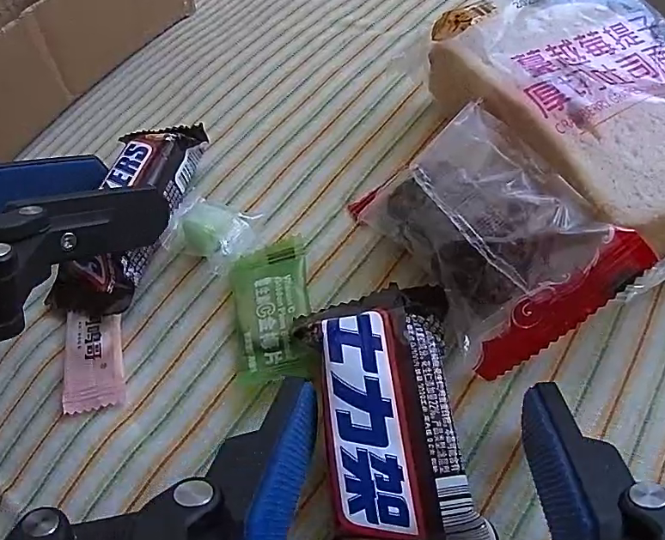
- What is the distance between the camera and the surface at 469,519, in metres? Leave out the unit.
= 0.102
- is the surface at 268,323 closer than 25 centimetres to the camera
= yep
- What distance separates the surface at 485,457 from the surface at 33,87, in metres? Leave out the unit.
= 0.253
